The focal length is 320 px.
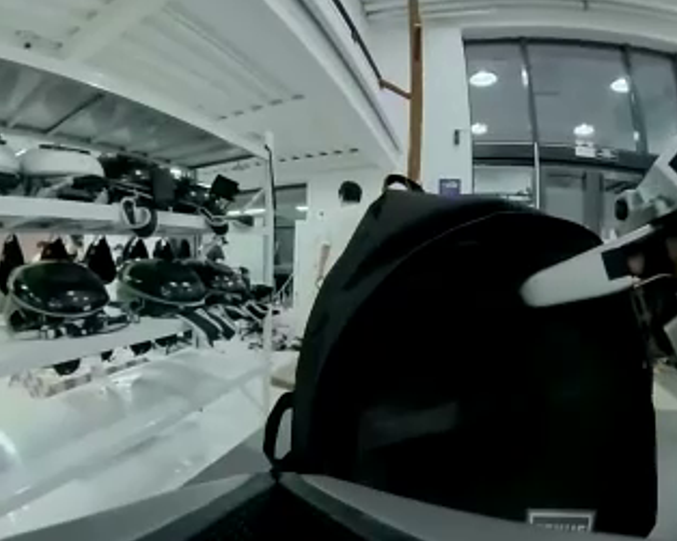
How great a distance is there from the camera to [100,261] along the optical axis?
138.1 cm

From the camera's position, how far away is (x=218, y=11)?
6.085ft

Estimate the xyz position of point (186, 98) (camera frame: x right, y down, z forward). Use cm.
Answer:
(-150.6, -186.4, 299.9)

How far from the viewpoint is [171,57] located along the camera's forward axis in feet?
7.394

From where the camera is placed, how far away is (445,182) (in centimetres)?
472.3

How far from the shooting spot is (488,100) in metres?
4.767

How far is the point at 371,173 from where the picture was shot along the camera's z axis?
510.0 cm

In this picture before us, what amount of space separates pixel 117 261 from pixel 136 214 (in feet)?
2.571

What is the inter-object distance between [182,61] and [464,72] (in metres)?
4.030

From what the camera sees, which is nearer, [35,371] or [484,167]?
[35,371]

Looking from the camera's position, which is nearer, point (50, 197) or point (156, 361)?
point (50, 197)

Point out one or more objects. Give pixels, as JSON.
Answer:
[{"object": "backpack", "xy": [486, 382]}]

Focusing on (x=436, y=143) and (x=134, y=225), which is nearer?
(x=134, y=225)

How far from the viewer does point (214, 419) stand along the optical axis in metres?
1.958

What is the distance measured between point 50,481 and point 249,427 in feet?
4.340

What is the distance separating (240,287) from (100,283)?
29.32 inches

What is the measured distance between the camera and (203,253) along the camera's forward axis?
2066mm

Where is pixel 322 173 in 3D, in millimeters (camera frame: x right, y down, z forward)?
(-238, -1606, 5340)
